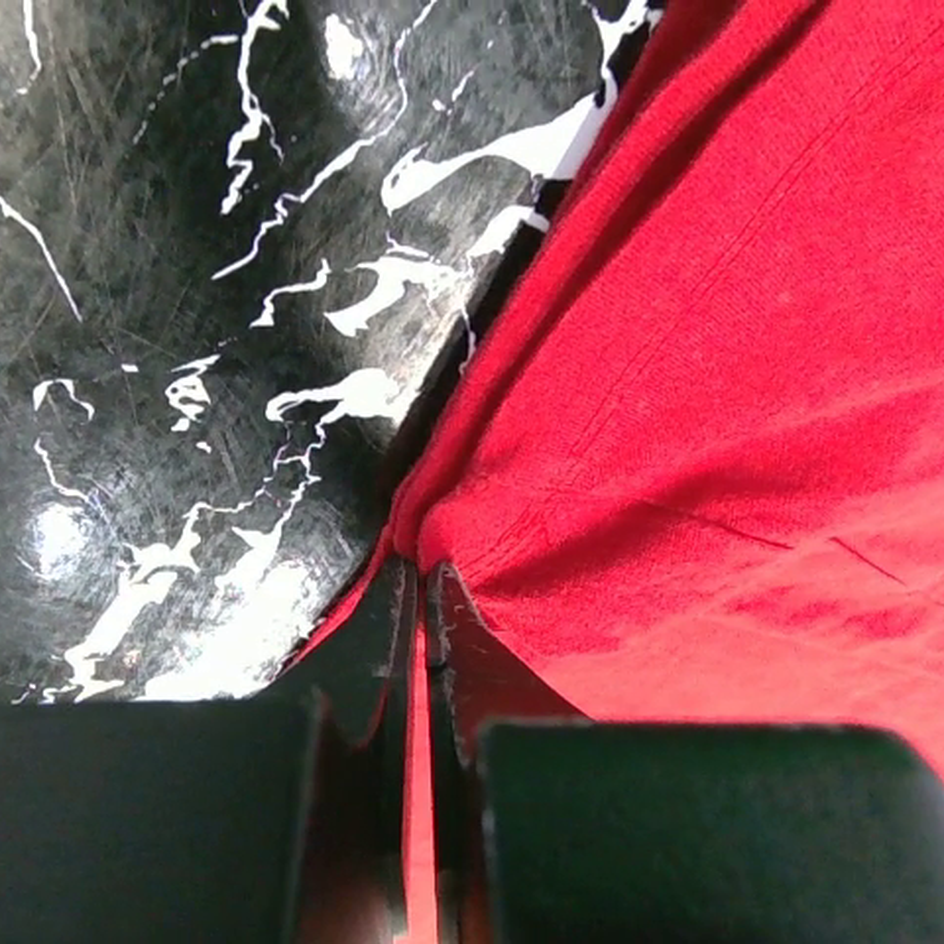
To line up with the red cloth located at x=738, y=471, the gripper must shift right.
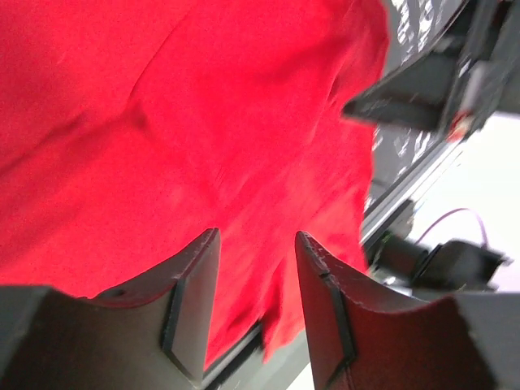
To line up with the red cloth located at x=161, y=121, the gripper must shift left.
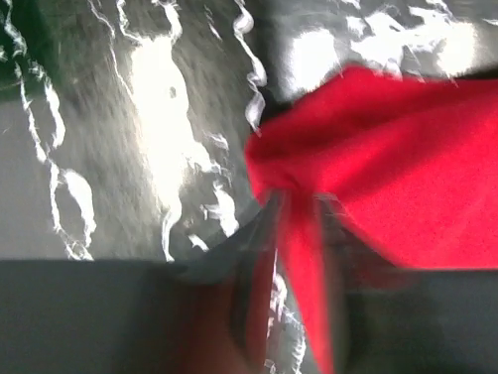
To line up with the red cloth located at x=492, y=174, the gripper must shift right.
